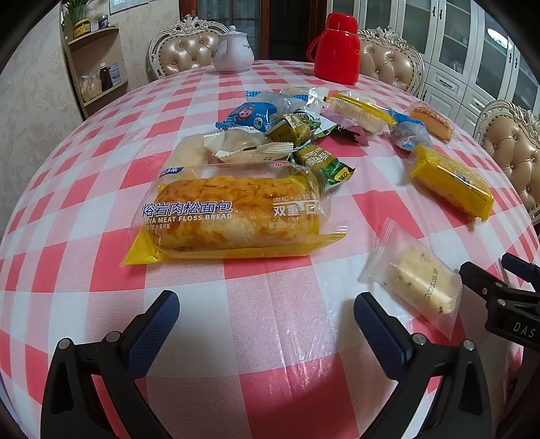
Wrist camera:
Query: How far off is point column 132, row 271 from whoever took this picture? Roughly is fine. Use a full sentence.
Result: Relative to the camera, point column 132, row 271 sits at a depth of 12 centimeters.
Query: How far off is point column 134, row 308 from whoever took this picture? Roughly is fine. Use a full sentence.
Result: Relative to the camera, point column 134, row 308 sits at a depth of 10 centimeters.
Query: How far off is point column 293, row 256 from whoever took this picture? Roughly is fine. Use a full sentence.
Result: Relative to the camera, point column 293, row 256 sits at a depth of 13 centimeters.
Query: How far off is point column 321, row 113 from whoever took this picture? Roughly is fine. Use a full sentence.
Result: Relative to the camera, point column 321, row 113 sits at a depth of 21 centimeters.
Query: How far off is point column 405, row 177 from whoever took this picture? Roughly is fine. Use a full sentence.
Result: Relative to the camera, point column 405, row 177 sits at a depth of 18 centimeters.
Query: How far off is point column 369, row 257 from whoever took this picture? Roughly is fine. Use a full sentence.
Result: Relative to the camera, point column 369, row 257 sits at a depth of 13 centimeters.
